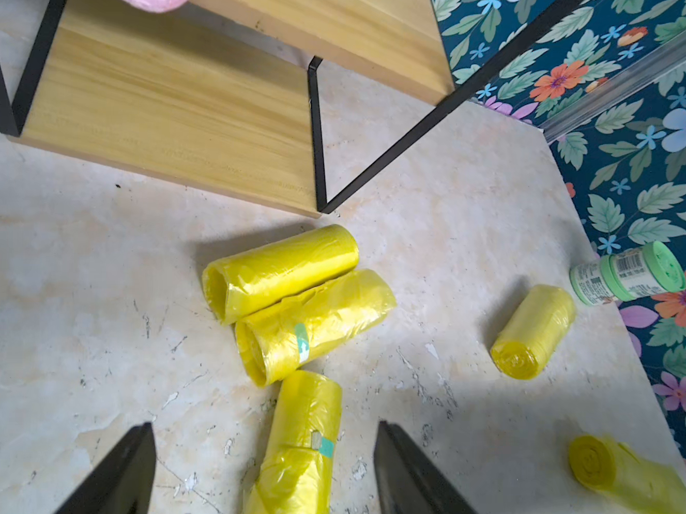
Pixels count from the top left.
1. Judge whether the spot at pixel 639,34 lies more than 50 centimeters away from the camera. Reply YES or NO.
YES
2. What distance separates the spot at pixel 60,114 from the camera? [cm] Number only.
24.8
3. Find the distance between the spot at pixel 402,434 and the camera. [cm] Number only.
9.3
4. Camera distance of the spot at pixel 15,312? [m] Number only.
0.199
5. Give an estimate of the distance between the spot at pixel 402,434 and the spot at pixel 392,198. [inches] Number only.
15.9
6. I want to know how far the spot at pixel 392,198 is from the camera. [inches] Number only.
18.8
